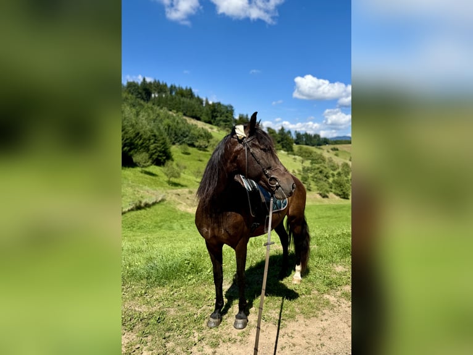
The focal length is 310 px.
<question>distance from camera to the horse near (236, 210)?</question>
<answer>That's 2.72 m.</answer>
